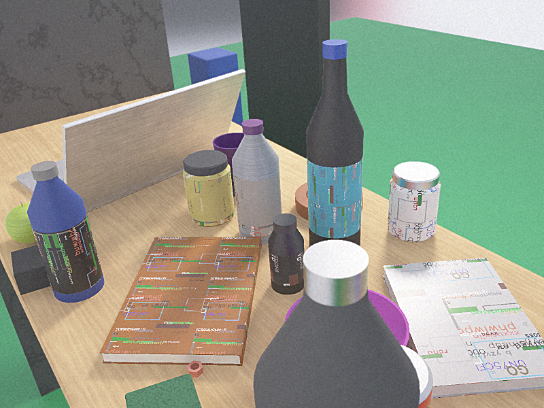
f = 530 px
Input: Which is the far one, the bottle at (x=286, y=255) or the laptop at (x=143, y=140)?
Output: the laptop
Input: The book at (x=188, y=303) and the jar at (x=208, y=188): which one is nearer to the camera?
Output: the book
Input: How far is the spot at pixel (x=7, y=54) from me, looking through this camera?
Output: approximately 1238 millimeters
Input: What depth does the camera see the spot at pixel (x=46, y=153) at?
Output: approximately 1172 millimeters
Input: What's the distance from my viewpoint to the spot at pixel (x=460, y=222)?
Output: approximately 2377 millimeters
Input: how far away is the spot at pixel (x=489, y=172) from the camera in this shot
Output: approximately 2772 millimeters
Input: Compare the depth of the spot at pixel (x=2, y=181) and the spot at pixel (x=179, y=237). Which is farther?
Output: the spot at pixel (x=2, y=181)
Input: Say how far the spot at pixel (x=198, y=392) is from the spot at pixel (x=179, y=237).
Output: approximately 289 millimeters
